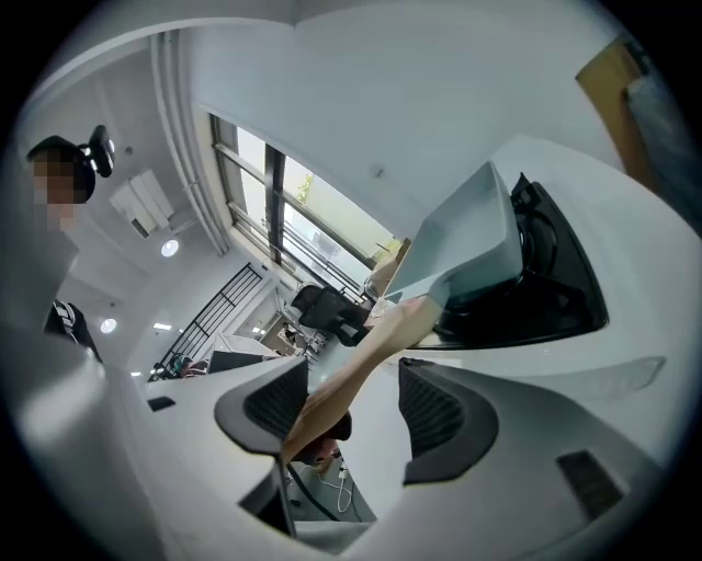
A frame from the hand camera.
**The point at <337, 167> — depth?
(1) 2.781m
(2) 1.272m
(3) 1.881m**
2

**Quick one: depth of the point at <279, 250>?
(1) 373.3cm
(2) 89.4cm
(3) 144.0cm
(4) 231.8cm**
1

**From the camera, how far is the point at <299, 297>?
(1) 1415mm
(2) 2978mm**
1

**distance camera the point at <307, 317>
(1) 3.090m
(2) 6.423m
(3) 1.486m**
3

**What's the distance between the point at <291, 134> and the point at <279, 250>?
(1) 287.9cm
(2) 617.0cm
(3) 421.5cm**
1

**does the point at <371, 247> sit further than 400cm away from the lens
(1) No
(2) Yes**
1

